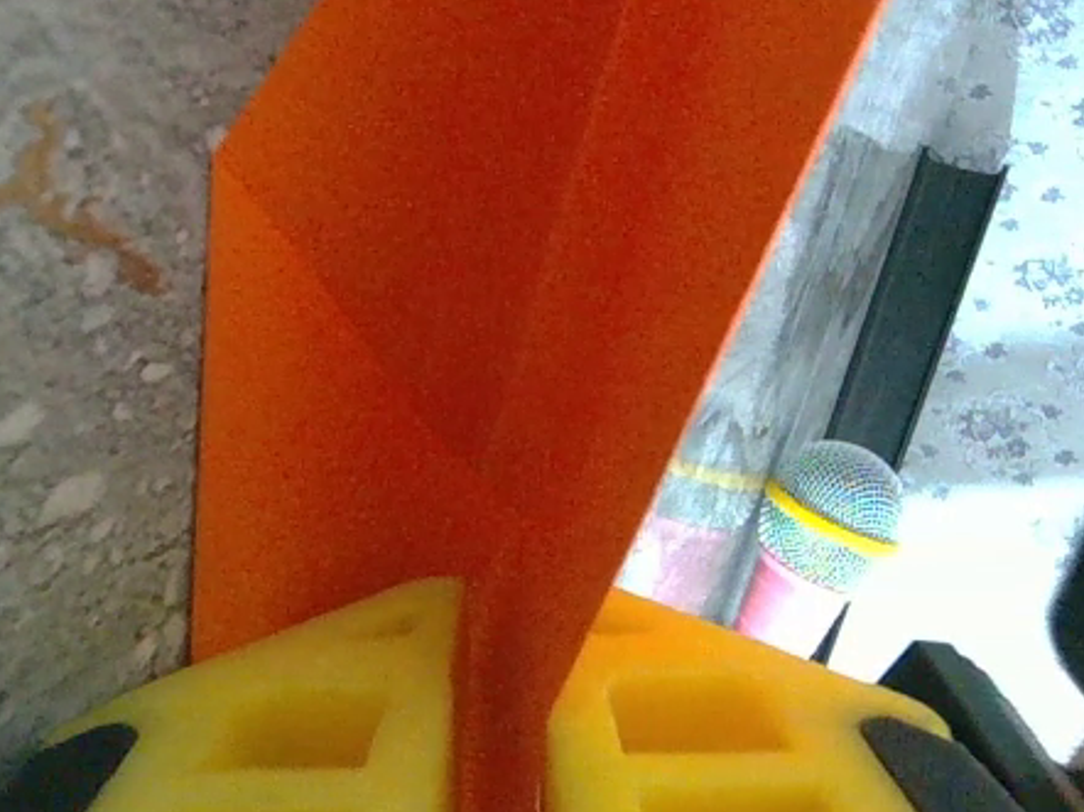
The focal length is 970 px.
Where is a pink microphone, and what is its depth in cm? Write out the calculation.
Position in the image: (835, 509)
Opposite edges: (759, 532), (871, 562)
Size in pixels = sqrt((871 - 759)**2 + (562 - 532)**2) = 116 px
Physical size ~ 4.0 cm
Distance from the camera = focal length * physical size / size in pixels = 970 * 4.0 / 116 = 33.4 cm
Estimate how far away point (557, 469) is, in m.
0.078
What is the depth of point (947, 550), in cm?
68.5
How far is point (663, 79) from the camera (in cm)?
7.3
